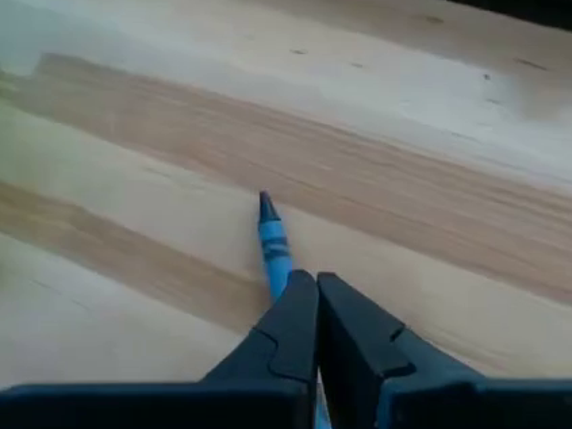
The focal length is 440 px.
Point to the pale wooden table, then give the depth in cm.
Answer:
(487, 175), 14.5 cm

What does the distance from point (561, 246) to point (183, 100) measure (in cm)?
13.6

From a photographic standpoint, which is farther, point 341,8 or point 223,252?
point 341,8

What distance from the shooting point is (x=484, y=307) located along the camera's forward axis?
13.3 cm

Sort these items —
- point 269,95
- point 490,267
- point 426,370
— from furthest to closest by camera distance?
point 269,95 > point 490,267 > point 426,370

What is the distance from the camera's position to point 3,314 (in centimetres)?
14.1

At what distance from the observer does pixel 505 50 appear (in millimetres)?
159

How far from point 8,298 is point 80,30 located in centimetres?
10.6

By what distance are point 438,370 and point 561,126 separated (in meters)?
0.124

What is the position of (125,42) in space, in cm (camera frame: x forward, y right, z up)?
(17.0, -6.3, 6.7)

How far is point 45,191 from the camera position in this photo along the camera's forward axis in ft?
0.502

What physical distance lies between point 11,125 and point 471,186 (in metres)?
0.166

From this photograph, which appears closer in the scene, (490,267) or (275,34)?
(490,267)

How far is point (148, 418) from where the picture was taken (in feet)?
0.114

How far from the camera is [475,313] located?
0.132 m

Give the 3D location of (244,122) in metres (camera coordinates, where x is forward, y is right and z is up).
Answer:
(0.156, -0.015, 0.033)

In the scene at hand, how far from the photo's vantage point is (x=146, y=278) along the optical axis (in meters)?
0.142

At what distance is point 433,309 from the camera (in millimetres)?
133
